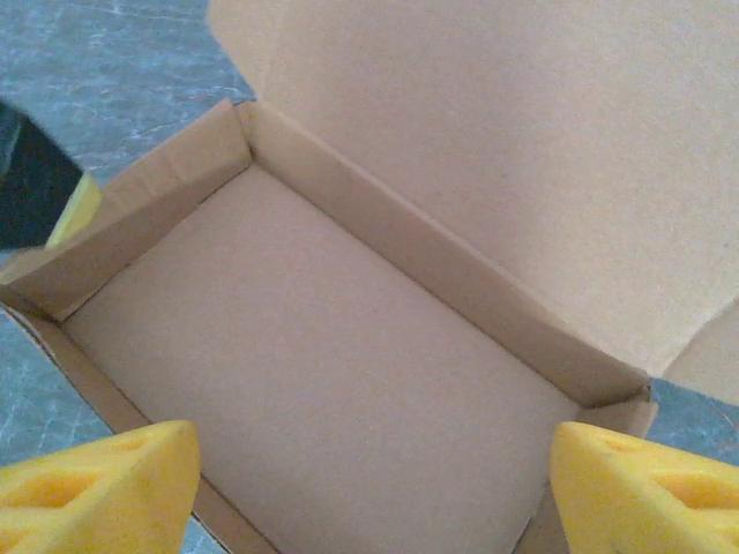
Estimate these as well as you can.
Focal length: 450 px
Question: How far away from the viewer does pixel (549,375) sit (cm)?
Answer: 25.7

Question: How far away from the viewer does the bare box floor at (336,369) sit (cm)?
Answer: 25.7

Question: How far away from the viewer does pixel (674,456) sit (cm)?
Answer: 7.5

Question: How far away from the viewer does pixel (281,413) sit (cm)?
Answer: 24.5

